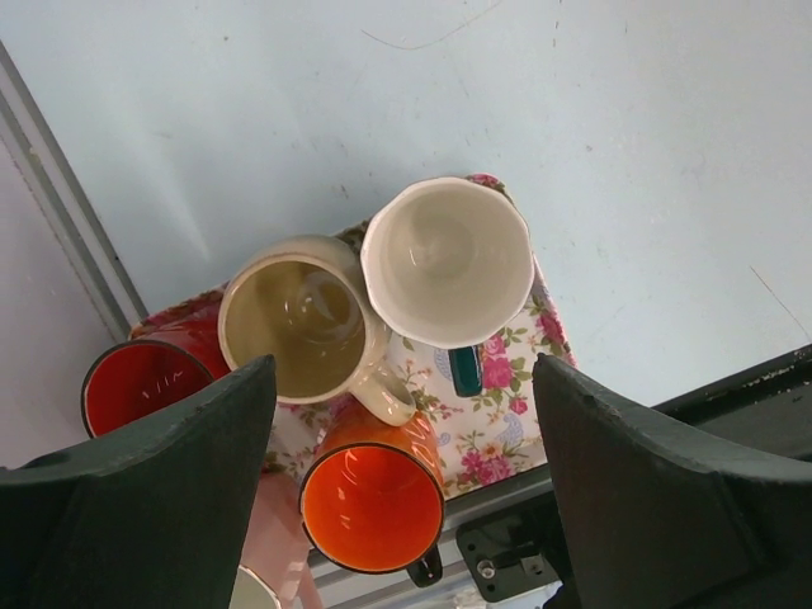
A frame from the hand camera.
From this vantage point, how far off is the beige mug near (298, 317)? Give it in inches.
Somewhere near 13.9 inches.
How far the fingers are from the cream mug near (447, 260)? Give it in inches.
7.6 inches from the fingertips.
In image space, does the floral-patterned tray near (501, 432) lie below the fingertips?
Yes.
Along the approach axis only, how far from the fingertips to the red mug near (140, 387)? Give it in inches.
Close to 3.4 inches.
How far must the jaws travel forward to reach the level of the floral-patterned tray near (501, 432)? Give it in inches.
3.3 inches in the pointing direction.
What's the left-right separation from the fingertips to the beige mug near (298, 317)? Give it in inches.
I'd say 3.0 inches left.
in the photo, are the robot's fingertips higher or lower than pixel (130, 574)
In the photo, the robot's fingertips appear higher than pixel (130, 574).
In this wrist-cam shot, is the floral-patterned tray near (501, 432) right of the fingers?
yes
